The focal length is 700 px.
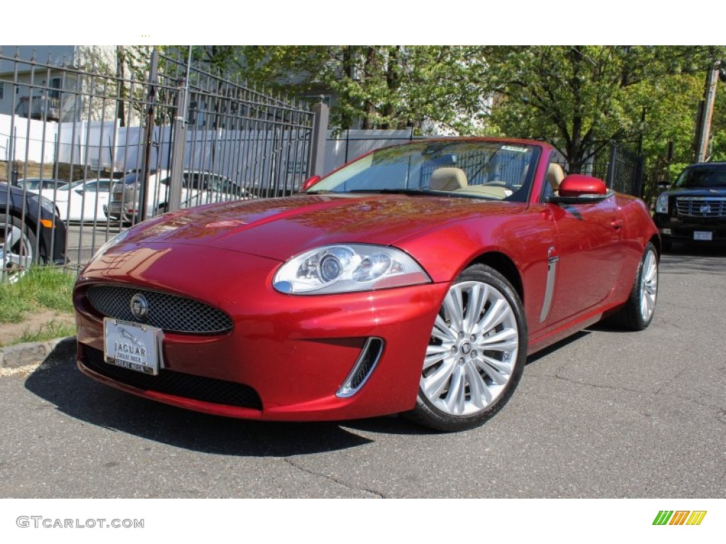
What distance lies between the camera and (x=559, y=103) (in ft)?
49.3

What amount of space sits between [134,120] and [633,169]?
65.5 feet

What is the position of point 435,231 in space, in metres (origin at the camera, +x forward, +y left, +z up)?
(3.04, -0.32, 0.18)

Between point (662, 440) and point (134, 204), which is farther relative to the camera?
point (134, 204)

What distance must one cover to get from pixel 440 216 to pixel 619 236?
2.01 m

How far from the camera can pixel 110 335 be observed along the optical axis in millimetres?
2961

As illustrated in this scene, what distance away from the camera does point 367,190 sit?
431 cm

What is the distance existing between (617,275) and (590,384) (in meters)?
1.11

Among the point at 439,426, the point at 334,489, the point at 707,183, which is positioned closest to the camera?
the point at 334,489

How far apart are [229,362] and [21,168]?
1145 cm

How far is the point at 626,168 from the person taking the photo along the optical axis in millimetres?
16250

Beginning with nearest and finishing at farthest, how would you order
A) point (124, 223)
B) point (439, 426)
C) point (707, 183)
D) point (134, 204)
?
point (439, 426)
point (134, 204)
point (124, 223)
point (707, 183)

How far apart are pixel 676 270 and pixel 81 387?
330 inches

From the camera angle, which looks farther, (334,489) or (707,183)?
(707,183)

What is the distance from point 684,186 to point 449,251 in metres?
11.6

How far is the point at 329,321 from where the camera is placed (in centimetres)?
262

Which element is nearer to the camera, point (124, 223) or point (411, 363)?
point (411, 363)

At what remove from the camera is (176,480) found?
258cm

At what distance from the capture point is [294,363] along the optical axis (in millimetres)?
2635

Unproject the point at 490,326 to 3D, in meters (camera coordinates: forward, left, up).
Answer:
(3.21, -0.59, -0.25)

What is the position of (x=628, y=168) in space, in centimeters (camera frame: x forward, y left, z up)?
(1653, -629, 246)

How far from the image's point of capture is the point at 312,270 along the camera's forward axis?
275cm

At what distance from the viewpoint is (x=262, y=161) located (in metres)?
8.13
